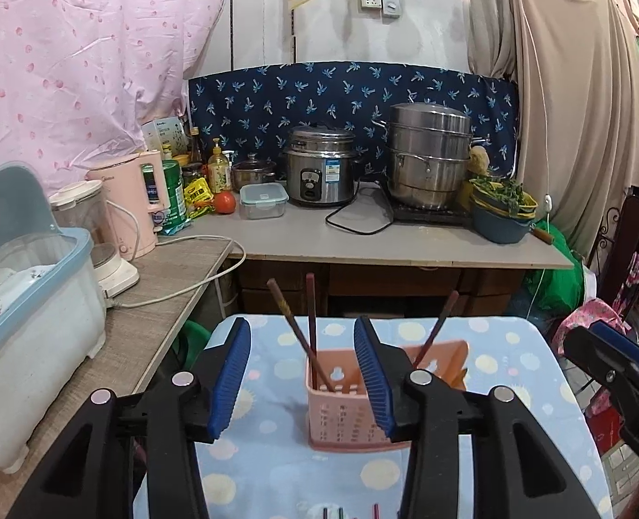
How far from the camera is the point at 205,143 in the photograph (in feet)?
3.78

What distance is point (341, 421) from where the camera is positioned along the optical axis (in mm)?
286

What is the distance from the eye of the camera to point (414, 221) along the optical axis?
35.20 inches

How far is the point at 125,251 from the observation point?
0.59m

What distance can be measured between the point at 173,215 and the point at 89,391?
1.937ft

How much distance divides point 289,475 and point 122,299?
44.5cm

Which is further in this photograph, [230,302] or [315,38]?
[315,38]

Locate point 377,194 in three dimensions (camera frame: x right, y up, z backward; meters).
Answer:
(0.235, 0.260, -1.130)

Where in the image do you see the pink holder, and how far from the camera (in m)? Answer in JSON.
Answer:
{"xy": [347, 408], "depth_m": 0.269}

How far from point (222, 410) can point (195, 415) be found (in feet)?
0.04

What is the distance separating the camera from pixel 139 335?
40.6 centimetres

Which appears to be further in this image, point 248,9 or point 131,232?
point 248,9

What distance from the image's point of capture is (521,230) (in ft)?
2.45

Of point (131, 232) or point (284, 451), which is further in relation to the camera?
point (131, 232)

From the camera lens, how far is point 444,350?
1.030ft

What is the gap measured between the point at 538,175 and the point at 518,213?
18.01 inches

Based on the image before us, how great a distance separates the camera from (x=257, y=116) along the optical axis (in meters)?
1.09

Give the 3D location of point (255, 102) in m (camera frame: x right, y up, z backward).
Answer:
(-0.260, 0.655, -1.057)

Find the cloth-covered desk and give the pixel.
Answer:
(535, 412)
